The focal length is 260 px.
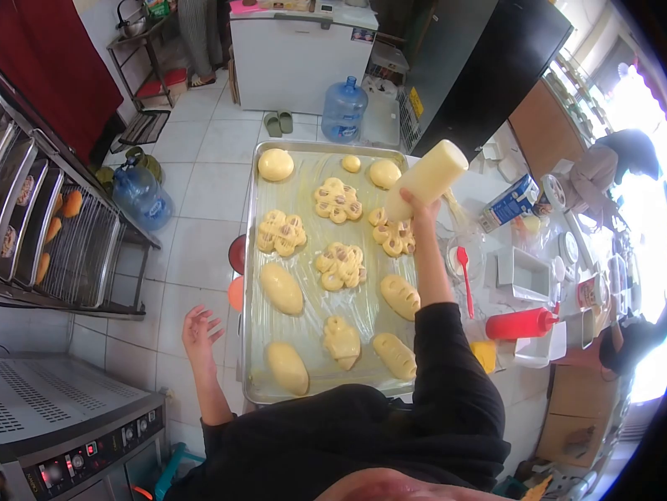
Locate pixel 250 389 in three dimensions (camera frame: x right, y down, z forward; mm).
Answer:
(-157, 283, 442)

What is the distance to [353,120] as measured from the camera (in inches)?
58.23

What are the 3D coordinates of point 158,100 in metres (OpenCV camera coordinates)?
(-1.345, -1.199, 1.414)

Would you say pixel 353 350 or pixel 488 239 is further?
pixel 488 239

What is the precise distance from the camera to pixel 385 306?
541mm

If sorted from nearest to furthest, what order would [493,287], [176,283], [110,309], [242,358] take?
[242,358], [493,287], [110,309], [176,283]

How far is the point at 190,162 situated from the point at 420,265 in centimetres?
150.0

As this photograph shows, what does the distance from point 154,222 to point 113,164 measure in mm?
756

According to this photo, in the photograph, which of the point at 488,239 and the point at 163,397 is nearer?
the point at 488,239

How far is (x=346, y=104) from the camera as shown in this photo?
134.5 centimetres

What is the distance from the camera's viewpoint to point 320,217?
57.8 cm

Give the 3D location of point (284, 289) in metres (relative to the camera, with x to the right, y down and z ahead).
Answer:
(-0.096, 0.077, 0.493)

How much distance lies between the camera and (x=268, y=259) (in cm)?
52.9

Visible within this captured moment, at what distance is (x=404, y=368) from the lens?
47.9 centimetres

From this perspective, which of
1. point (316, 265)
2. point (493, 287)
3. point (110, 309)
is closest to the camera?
point (316, 265)

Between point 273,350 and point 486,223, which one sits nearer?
point 273,350

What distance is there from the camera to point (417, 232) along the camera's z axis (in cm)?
48.4

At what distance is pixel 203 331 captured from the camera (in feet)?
1.22

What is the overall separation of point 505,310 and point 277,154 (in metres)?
0.74

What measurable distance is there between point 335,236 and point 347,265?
8.2 cm

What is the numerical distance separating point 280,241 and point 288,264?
52mm

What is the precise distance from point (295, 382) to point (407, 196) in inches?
16.30

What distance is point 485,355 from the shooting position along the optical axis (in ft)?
1.63
